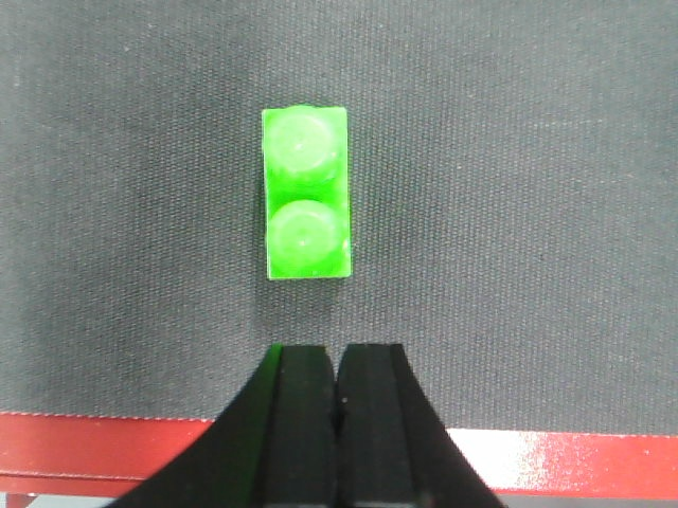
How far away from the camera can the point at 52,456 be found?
22.5 centimetres

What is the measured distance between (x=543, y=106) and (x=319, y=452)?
178mm

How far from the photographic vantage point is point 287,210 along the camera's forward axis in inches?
7.05

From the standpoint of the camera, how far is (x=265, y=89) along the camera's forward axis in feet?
0.713

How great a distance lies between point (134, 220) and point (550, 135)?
17.3 centimetres

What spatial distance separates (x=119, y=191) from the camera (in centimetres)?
22.1

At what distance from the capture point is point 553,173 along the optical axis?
0.208 m

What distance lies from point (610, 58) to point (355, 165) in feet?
0.354

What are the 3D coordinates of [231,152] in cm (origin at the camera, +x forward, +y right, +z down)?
(21.8, -3.9, -3.3)

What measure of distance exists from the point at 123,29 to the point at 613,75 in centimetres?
19.8

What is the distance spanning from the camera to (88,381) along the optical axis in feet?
0.733

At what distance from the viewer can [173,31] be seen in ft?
0.712

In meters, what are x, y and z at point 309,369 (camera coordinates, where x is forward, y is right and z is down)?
(0.100, -0.003, 0.026)

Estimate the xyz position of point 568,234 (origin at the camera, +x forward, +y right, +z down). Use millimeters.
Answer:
(211, 97, 1)

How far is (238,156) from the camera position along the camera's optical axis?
218mm

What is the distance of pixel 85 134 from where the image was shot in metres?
0.221

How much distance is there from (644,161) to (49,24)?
24.8 cm

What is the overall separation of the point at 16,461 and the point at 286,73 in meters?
0.203
